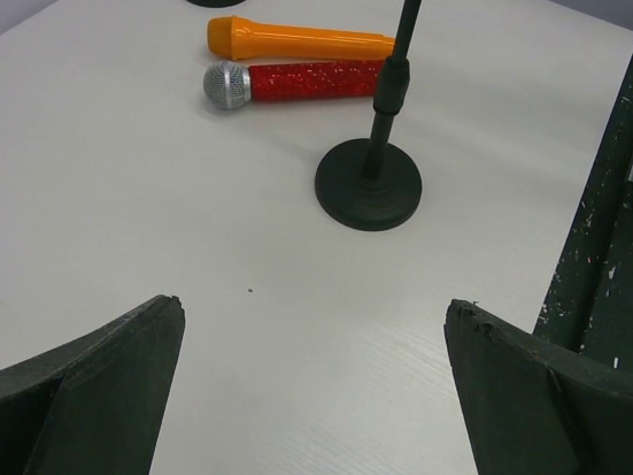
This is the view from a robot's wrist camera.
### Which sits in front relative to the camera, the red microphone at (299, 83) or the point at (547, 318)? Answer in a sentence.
Comparing how far the red microphone at (299, 83) and the point at (547, 318) are from the camera, the nearer is the point at (547, 318).

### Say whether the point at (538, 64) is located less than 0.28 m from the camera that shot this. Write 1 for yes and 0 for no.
0

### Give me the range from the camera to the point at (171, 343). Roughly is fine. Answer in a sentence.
Measured from the camera, the point at (171, 343) is 0.14 m away.

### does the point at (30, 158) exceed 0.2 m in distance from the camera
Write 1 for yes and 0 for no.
1

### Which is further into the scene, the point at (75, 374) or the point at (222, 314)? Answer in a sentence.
In this photo, of the point at (75, 374) and the point at (222, 314), the more distant one is the point at (222, 314).

